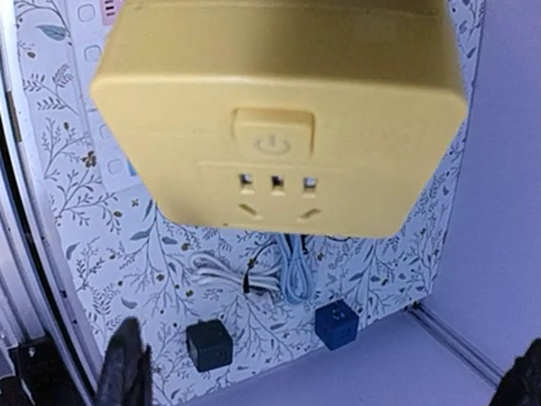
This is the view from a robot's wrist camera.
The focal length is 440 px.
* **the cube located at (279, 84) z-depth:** 0.06 m
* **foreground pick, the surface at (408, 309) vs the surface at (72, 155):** the surface at (72, 155)
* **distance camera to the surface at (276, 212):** 0.10 m
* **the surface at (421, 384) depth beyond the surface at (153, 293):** 0.23 m
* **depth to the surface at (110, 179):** 0.49 m
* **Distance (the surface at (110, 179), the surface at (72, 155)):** 0.06 m
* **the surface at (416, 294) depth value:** 0.93 m
